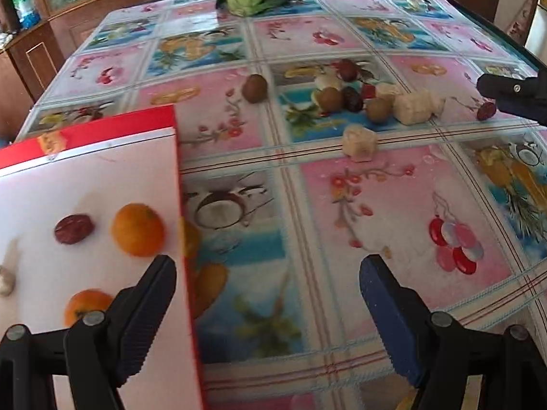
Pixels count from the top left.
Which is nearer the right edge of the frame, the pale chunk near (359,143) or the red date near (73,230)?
the pale chunk

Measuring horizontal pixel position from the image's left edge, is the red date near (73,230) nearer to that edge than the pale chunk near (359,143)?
yes

